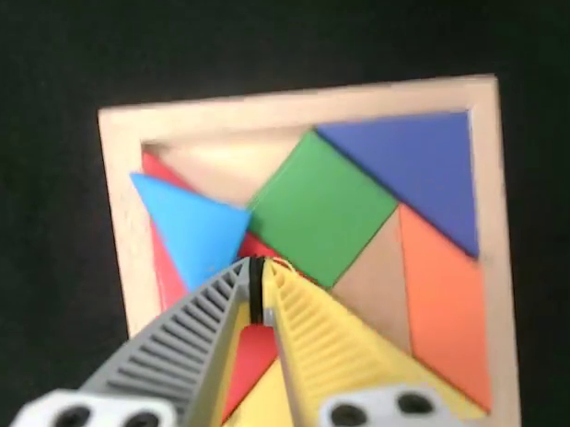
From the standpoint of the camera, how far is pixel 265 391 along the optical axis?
13.3cm

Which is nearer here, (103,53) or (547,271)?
(103,53)

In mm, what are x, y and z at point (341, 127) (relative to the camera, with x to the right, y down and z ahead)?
(17, -27, 130)

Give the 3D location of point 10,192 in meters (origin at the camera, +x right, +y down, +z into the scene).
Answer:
(-0.081, -0.006, 0.123)

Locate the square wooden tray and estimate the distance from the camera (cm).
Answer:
(271, 106), 12.8 cm

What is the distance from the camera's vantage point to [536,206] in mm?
145

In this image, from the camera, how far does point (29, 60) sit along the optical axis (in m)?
0.121

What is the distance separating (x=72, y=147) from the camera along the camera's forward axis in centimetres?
12.4

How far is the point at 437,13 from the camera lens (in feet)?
0.444

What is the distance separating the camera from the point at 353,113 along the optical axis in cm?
13.0

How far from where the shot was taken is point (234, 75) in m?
0.129

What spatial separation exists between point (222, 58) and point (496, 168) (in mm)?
95

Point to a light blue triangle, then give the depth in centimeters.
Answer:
(191, 222), 12.2 centimeters

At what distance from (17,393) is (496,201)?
0.163 m

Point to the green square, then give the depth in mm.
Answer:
(320, 208), 132 mm

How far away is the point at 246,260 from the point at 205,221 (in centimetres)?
1.7

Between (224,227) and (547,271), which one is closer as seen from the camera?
(224,227)

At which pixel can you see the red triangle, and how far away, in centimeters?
(160, 259), 12.5 centimeters

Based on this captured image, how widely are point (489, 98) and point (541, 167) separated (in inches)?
1.25

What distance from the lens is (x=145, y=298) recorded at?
12.6 centimetres
